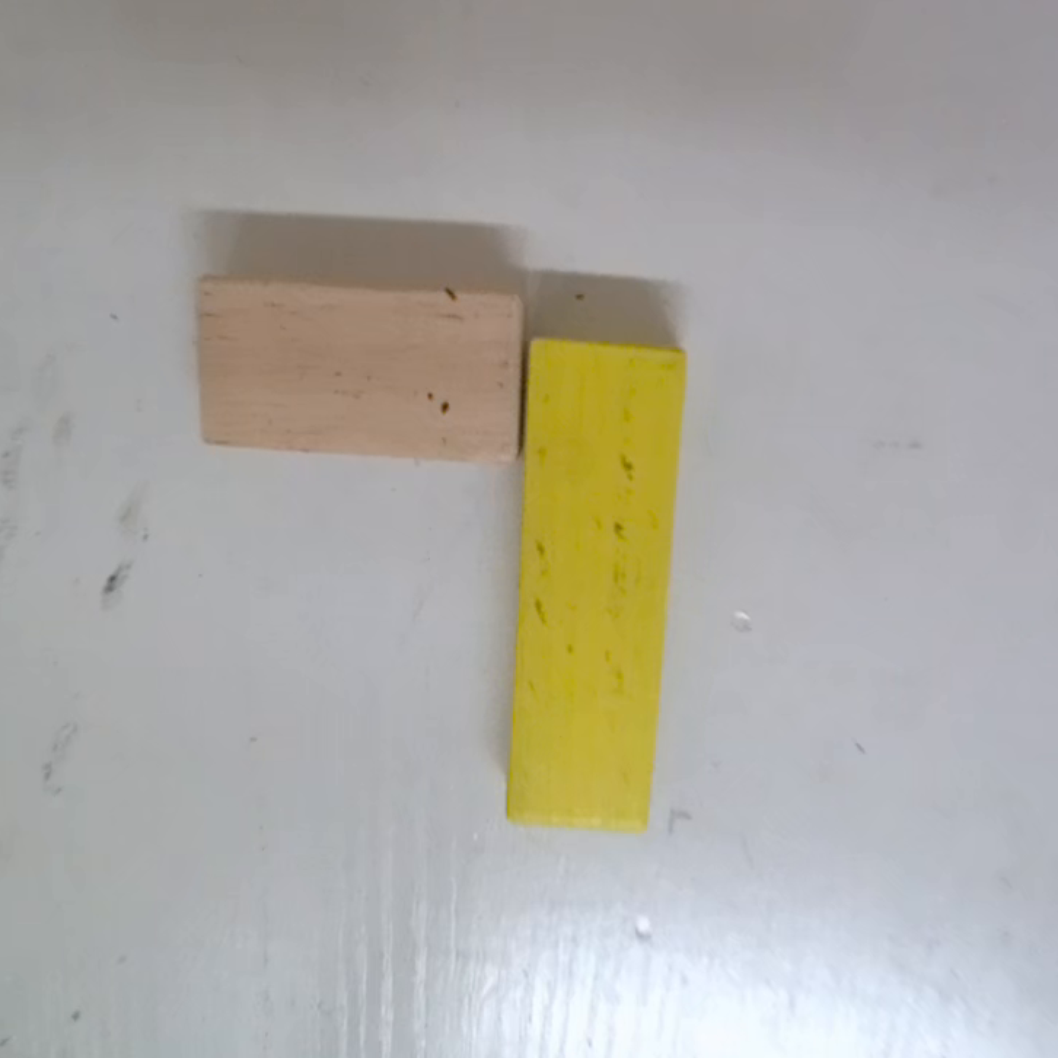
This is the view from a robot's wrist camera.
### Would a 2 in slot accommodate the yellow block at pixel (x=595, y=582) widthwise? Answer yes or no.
Yes.

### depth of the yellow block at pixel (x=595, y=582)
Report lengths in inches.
7.3 in.

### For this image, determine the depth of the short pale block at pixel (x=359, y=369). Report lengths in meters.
0.177 m.

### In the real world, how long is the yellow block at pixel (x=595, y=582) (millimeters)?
88 mm.

